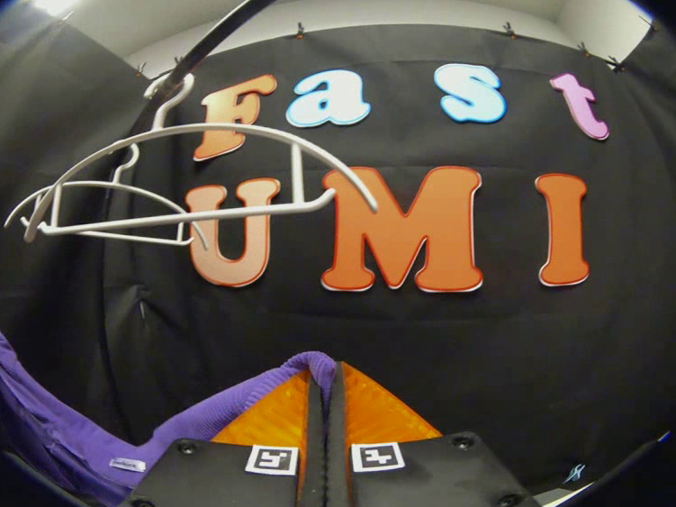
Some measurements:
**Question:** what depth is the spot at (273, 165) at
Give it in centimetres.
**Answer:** 68.9

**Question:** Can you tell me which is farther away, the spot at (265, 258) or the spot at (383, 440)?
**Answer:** spot at (265, 258)

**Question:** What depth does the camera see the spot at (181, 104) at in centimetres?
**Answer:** 77.0

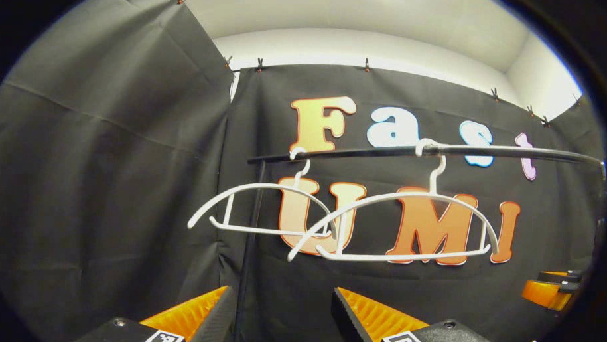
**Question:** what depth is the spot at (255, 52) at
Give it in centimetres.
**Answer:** 163.5

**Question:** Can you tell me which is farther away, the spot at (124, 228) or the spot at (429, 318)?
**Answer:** spot at (429, 318)

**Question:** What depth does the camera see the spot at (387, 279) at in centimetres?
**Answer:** 66.4

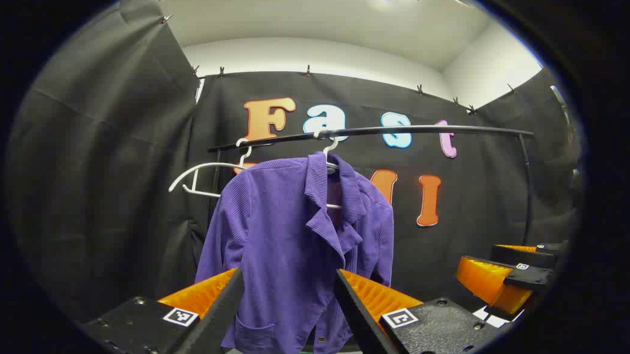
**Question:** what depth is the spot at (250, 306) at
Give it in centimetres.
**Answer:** 27.7

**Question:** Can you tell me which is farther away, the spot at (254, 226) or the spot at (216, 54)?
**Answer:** spot at (216, 54)

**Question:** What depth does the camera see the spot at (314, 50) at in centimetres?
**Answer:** 159.7

